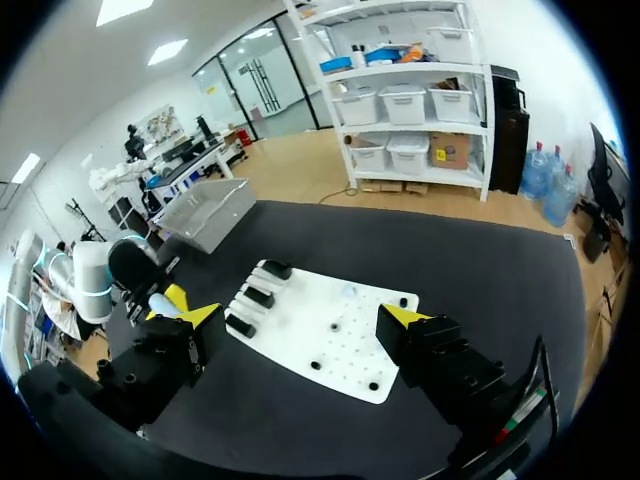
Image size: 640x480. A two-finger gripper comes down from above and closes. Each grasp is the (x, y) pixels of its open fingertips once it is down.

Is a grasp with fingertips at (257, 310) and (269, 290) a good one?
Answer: Yes

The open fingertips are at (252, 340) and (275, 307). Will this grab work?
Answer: No

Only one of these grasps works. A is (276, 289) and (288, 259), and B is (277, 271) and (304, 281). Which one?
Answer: A

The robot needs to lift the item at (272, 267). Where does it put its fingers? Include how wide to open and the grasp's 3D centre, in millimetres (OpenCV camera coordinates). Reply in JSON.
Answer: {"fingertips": [[261, 275], [299, 272]], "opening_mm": 77, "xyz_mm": [-50, 72, 367]}

